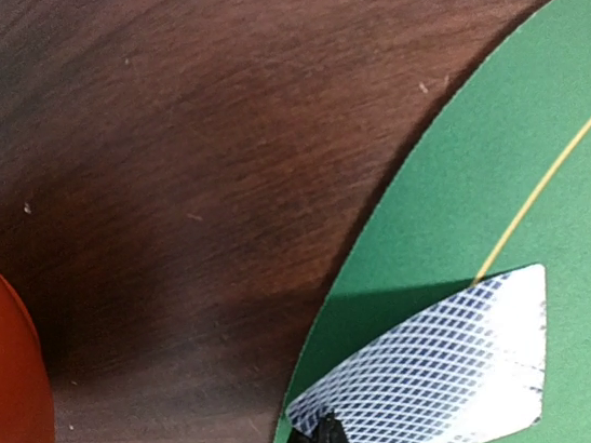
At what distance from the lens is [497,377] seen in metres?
0.092

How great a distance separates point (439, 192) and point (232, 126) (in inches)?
2.15

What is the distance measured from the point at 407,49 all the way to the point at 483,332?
8.0cm

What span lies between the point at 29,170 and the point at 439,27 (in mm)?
124

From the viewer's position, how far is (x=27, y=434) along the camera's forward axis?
59 mm

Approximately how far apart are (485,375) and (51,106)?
0.152m

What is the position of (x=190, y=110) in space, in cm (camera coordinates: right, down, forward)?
(-2.7, -2.8, 8.8)

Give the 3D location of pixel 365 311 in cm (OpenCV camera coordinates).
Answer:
(1.9, 2.4, 9.3)

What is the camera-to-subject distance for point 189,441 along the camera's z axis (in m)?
0.107

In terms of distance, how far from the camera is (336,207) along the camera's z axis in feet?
0.298

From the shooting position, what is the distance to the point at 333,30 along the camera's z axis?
8.3 centimetres

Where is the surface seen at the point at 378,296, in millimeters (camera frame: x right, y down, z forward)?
(22, 20, 93)

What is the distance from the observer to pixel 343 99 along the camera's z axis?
0.086m

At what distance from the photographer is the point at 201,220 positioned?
93 mm

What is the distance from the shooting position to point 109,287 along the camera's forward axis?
9.7 centimetres

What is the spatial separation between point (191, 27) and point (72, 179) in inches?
2.11

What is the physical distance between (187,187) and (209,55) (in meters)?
0.034

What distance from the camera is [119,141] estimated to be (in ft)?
0.293
